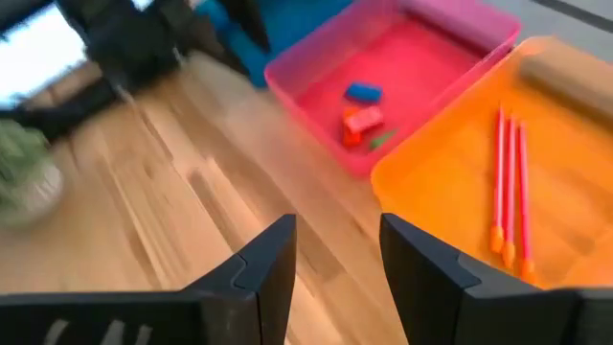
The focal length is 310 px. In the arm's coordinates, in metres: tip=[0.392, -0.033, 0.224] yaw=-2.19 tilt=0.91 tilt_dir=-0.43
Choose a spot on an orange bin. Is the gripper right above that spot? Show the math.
Orange bin: at (433, 177)
Where the gripper would land: (380, 308)
Error right in the picture ≈ 0.075 m
Error up in the picture ≈ 0.138 m
Picture right, in the arm's axes = (cos(yaw), sin(yaw)) = (cos(-2.19), sin(-2.19)) = (-0.580, -0.814)
Picture up, in the arm's axes = (-sin(yaw), cos(yaw)) = (0.814, -0.580)
Move = error right · picture right + error up · picture up = 0.075 · (-0.580, -0.814) + 0.138 · (0.814, -0.580) = (0.069, -0.141) m
New position = tip + move = (0.392, -0.033) + (0.069, -0.141) = (0.461, -0.174) m
Distance to move = √(0.069² + (-0.141)²) = 0.157 m
Lined up (within 0.02 m)? 0.157 ≥ 0.02, so no
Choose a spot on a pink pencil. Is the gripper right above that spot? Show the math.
Pink pencil: at (511, 149)
Where the gripper would land: (380, 308)
Error right in the picture ≈ 0.163 m
Error up in the picture ≈ 0.160 m
Picture right, in the arm's axes = (cos(yaw), sin(yaw)) = (cos(-2.19), sin(-2.19)) = (-0.580, -0.814)
Picture up, in the arm's axes = (-sin(yaw), cos(yaw)) = (0.814, -0.580)
Move = error right · picture right + error up · picture up = 0.163 · (-0.580, -0.814) + 0.160 · (0.814, -0.580) = (0.036, -0.225) m
New position = tip + move = (0.392, -0.033) + (0.036, -0.225) = (0.428, -0.258) m
Distance to move = √(0.036² + (-0.225)²) = 0.228 m
Lined up (within 0.02 m)? 0.228 ≥ 0.02, so no
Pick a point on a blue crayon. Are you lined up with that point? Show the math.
Blue crayon: at (365, 92)
Where the gripper would land: (380, 308)
Error right in the picture ≈ 0.010 m (as if seen from straight overhead; perspective puts the point's pixel left of the landing spot)
Error up in the picture ≈ 0.270 m
Picture right, in the arm's axes = (cos(yaw), sin(yaw)) = (cos(-2.19), sin(-2.19)) = (-0.580, -0.814)
Picture up, in the arm's axes = (-sin(yaw), cos(yaw)) = (0.814, -0.580)
Move = error right · picture right + error up · picture up = 0.010 · (-0.580, -0.814) + 0.270 · (0.814, -0.580) = (0.214, -0.165) m
New position = tip + move = (0.392, -0.033) + (0.214, -0.165) = (0.606, -0.198) m
Distance to move = √(0.214² + (-0.165)²) = 0.270 m
Lined up (within 0.02 m)? 0.270 ≥ 0.02, so no
